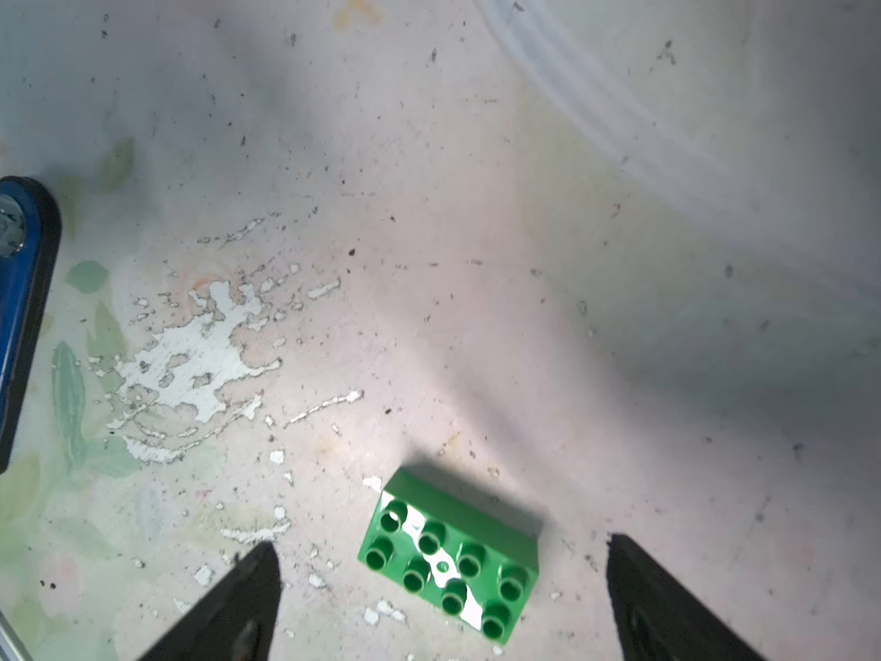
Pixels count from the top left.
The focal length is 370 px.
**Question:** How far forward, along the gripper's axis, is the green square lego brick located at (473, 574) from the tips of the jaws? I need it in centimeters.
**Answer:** 2.5

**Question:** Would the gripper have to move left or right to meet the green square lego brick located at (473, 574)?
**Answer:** right

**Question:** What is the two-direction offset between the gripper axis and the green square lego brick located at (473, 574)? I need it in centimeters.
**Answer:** right: 1.4; down: 4.5

